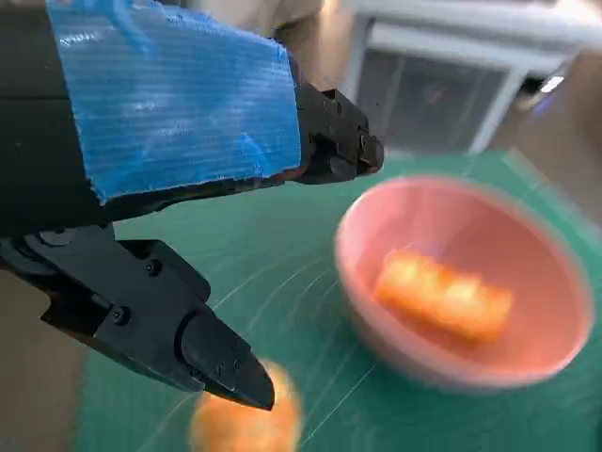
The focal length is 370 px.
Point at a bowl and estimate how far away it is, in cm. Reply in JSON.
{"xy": [538, 273], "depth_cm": 32.1}
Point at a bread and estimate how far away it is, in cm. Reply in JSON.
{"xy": [442, 294], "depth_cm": 29.2}
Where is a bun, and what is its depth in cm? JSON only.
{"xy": [245, 425], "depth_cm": 23.7}
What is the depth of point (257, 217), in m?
0.442
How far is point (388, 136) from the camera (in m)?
1.334
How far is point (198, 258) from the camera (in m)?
0.390
